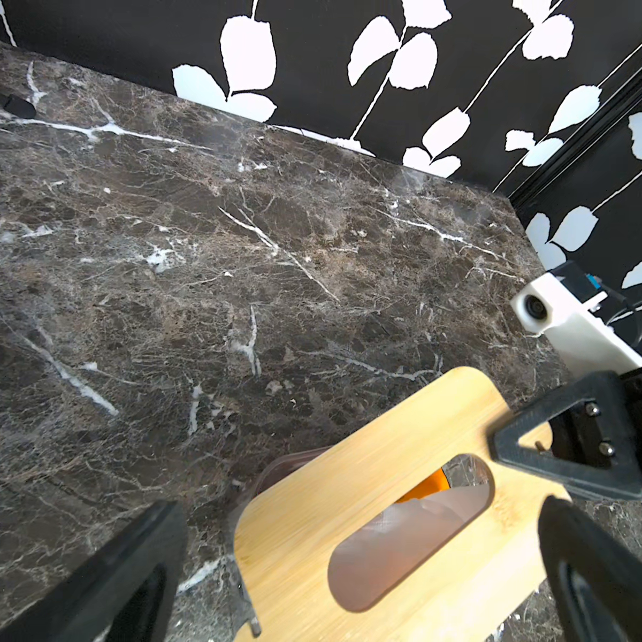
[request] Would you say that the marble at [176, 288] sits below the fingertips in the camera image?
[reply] No.
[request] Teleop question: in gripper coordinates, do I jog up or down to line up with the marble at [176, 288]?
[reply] Move the gripper down.
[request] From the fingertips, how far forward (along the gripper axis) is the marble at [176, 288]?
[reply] About 25.1 centimetres, forward only.
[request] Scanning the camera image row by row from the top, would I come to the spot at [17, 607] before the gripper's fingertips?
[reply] No.
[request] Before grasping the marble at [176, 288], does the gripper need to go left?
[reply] yes
